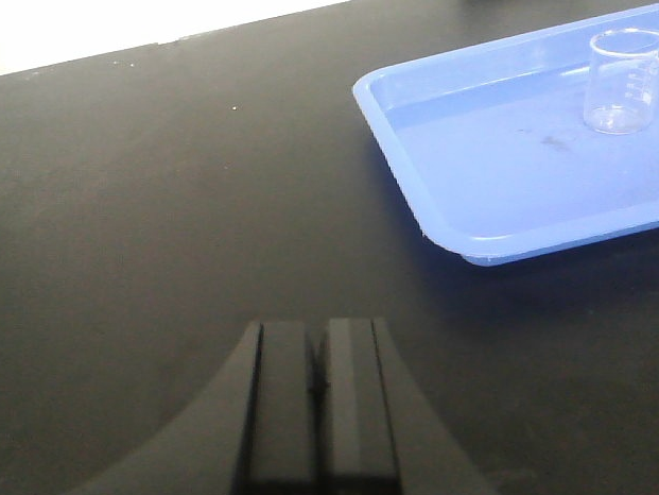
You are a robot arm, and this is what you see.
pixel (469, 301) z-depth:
0.281 m
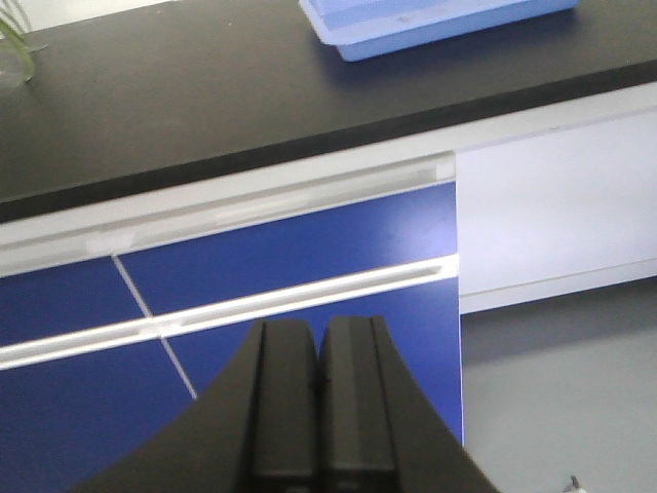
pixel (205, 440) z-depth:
0.076 m
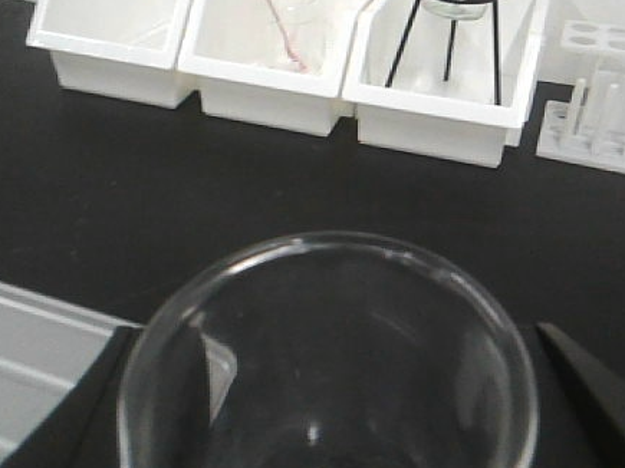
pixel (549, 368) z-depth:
0.102 m
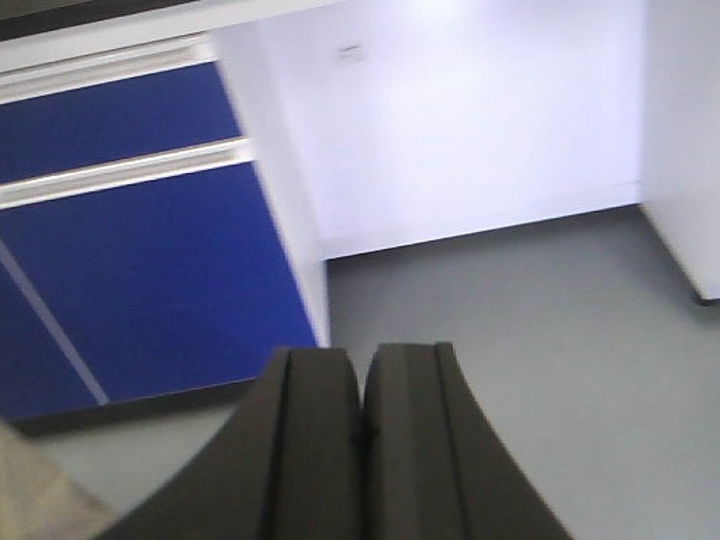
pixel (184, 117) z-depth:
0.848 m
